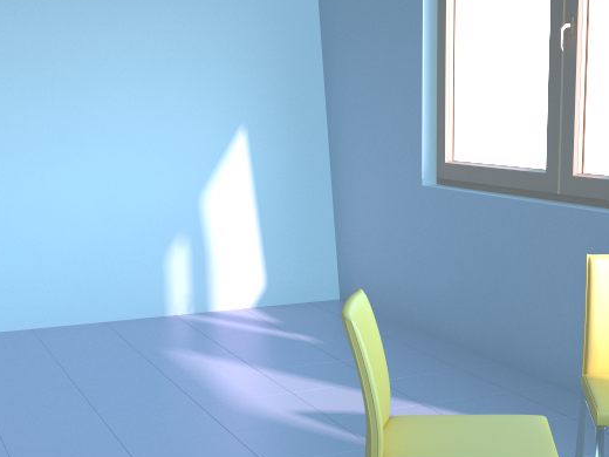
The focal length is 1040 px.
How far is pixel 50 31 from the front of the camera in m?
5.32

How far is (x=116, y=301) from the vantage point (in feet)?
18.0

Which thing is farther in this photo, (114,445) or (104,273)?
(104,273)

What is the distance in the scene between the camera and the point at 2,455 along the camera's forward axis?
3.44 metres

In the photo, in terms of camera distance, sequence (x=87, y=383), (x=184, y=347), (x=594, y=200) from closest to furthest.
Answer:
(x=594, y=200) < (x=87, y=383) < (x=184, y=347)

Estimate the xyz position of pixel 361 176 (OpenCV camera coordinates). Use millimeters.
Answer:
(295, -272, 5588)

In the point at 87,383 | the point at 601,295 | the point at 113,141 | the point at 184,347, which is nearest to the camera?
the point at 601,295

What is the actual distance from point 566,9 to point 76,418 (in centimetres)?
239

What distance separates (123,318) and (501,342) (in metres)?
2.06

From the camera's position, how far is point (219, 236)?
566cm

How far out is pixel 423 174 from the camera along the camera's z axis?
5.01m

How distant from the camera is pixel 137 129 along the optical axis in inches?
216

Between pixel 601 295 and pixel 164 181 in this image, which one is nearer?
pixel 601 295

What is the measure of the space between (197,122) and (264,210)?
1.99 ft

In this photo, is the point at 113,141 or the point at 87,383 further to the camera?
the point at 113,141

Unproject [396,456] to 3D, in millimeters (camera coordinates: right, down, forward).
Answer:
(208, 516, 2357)

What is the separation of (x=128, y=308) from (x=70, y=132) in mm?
977

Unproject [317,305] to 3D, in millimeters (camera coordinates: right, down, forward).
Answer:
(73, 426, 5789)

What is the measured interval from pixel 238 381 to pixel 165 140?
1732 millimetres

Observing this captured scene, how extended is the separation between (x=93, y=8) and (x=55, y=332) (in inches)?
66.6

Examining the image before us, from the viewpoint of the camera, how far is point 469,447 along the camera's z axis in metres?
2.41

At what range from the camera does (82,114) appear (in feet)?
17.6

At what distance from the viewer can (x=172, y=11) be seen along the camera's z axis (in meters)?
5.58
